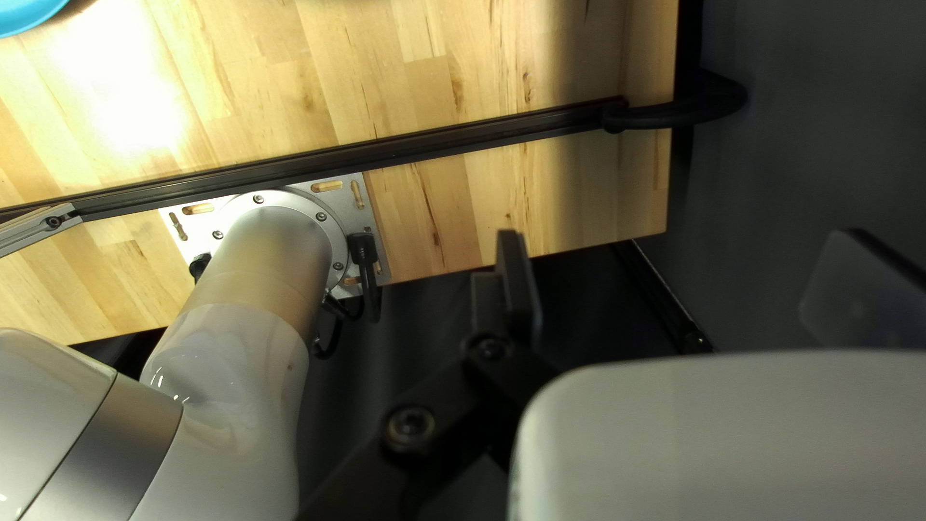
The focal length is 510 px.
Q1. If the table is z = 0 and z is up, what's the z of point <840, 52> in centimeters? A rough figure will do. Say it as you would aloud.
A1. eight centimetres

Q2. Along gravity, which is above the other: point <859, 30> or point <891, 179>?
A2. point <891, 179>

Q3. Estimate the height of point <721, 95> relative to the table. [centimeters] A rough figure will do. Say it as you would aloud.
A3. three centimetres

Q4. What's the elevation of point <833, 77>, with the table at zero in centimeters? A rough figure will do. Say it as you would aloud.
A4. seven centimetres

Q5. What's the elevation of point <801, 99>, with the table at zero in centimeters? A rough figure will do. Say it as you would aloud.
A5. five centimetres

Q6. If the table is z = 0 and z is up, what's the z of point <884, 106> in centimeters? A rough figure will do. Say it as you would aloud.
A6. twelve centimetres

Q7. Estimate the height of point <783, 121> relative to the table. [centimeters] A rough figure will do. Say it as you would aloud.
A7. three centimetres

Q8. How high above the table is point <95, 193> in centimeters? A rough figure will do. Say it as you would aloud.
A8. zero centimetres

